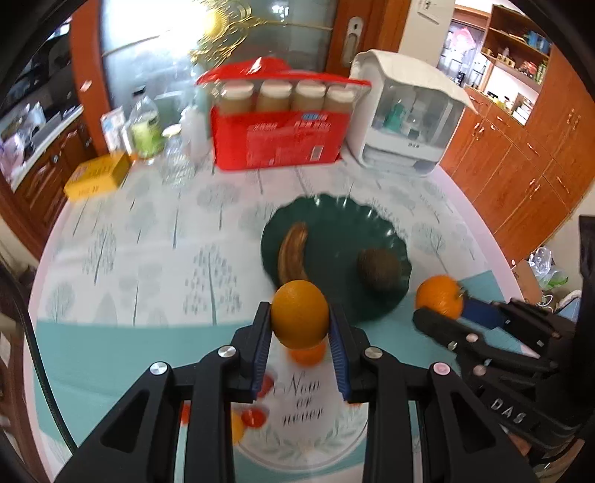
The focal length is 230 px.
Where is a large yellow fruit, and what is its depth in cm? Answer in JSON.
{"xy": [298, 307], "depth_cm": 10.5}
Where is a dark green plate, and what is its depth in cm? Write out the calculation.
Pixel: (341, 227)
Edge pixels: (269, 220), (408, 287)
Apparent size = √((408 − 269)² + (287 − 220)²) = 154 px
Actual size ≈ 24.1 cm
Depth = focal length × actual size / apparent size = 230 × 24.1 / 154 = 36.0 cm
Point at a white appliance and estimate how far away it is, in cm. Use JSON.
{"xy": [401, 128], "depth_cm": 43.5}
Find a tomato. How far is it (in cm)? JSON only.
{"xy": [253, 416], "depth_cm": 20.4}
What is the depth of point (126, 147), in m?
0.416
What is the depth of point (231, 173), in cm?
45.4
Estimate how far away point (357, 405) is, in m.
0.239
